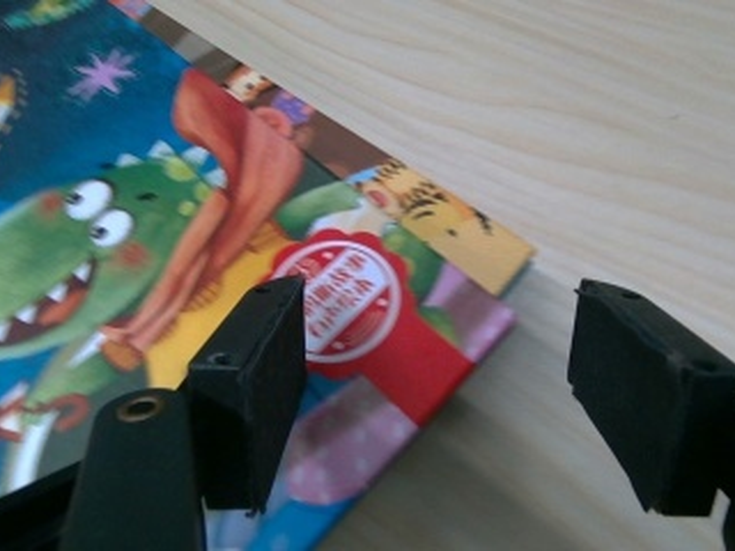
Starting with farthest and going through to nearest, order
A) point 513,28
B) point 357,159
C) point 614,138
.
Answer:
point 513,28, point 614,138, point 357,159

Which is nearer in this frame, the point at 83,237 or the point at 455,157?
the point at 83,237

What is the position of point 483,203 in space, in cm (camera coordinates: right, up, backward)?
(3.9, 2.4, -16.7)

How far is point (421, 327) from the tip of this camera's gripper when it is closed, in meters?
0.006

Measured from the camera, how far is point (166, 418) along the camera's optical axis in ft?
0.21

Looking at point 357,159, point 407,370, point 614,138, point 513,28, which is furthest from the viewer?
point 513,28

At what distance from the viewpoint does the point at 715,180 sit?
15.8cm

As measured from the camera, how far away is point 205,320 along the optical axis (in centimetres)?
11.1

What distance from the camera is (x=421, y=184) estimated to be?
13.6 cm

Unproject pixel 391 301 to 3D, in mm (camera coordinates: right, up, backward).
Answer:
(6, -6, -120)

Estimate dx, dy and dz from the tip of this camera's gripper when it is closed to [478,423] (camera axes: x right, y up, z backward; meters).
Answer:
(0.017, -0.032, -0.022)

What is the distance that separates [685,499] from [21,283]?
143 millimetres

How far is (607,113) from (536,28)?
54 mm

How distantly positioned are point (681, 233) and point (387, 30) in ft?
0.47

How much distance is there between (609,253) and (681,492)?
0.10 meters

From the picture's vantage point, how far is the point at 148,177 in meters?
0.14

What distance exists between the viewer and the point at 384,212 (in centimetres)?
13.3

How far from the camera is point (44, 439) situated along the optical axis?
9.9cm

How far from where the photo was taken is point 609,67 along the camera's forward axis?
0.19 metres

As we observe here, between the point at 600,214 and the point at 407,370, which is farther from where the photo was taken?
the point at 600,214

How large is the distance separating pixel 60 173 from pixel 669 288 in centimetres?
18.3

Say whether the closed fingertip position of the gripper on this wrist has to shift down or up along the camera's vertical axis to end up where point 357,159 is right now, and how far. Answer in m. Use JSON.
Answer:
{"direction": "up", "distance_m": 0.042}

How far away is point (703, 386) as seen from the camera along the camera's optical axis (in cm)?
6.0

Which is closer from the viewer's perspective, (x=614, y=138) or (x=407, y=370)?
(x=407, y=370)

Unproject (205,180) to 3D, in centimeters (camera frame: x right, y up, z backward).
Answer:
(-4.4, 2.6, -13.8)

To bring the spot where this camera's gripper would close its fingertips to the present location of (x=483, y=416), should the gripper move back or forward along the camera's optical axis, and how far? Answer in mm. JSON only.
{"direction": "forward", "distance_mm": 23}

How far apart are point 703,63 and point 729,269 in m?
0.09
